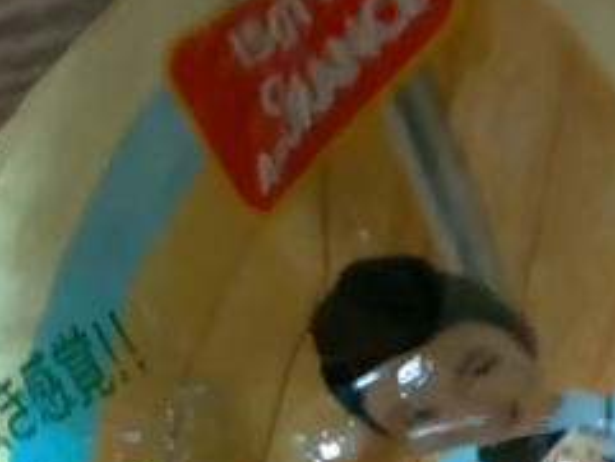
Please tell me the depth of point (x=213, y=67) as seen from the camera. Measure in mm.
Looks like 84 millimeters.
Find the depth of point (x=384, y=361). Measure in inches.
That's 3.7 inches.
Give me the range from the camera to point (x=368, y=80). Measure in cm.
It's roughly 8.2 centimeters from the lens.
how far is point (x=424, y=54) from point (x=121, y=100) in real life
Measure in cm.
Somewhere around 3.2 centimeters.
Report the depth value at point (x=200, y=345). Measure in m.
I'd say 0.097 meters.
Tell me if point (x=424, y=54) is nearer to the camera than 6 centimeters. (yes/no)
No.
